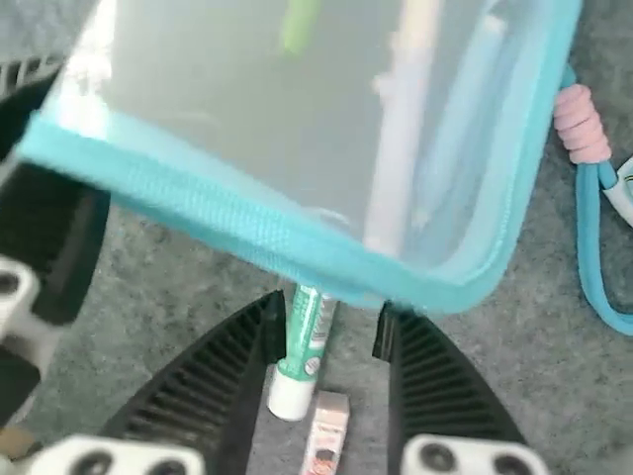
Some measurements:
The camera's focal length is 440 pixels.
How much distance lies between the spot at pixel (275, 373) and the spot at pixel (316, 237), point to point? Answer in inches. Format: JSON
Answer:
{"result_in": 4.7}
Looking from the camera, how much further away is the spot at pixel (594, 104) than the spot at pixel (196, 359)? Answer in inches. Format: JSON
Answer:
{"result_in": 3.7}
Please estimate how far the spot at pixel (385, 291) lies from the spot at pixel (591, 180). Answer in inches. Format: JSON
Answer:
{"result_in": 5.0}
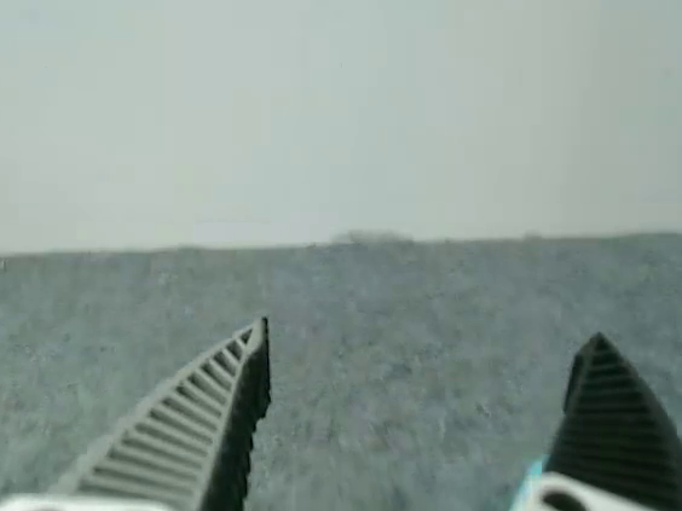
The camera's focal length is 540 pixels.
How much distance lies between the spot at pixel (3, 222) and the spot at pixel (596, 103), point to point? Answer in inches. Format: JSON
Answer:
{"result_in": 17.7}
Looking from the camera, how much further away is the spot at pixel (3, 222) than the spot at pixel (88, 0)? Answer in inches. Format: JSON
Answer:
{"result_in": 3.0}
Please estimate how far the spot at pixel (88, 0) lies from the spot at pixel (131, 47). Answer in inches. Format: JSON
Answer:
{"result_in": 1.4}
